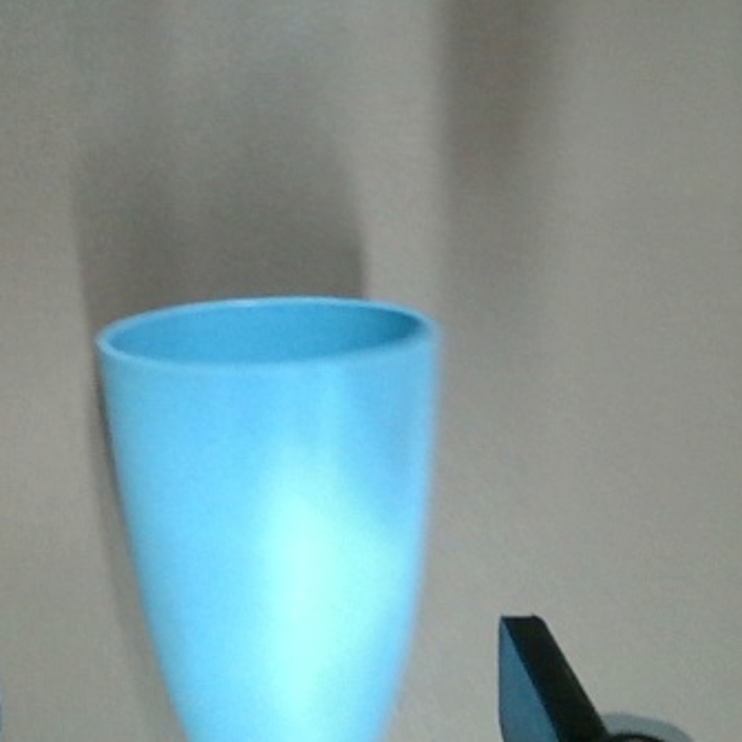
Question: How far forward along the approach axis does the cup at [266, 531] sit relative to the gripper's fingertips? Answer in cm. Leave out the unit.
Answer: 2.6

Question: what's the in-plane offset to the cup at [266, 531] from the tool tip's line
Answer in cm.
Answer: right by 0.2 and up by 1.1

